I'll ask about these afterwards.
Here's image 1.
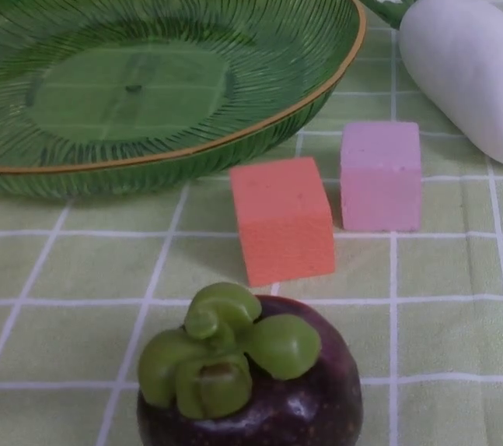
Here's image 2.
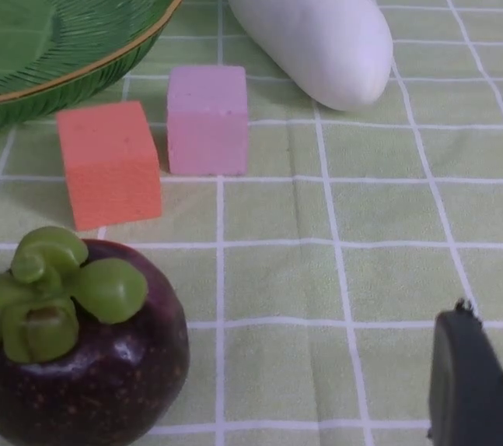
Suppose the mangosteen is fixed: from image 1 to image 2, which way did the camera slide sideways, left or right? Right.
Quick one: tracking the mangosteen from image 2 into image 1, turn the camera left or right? Right.
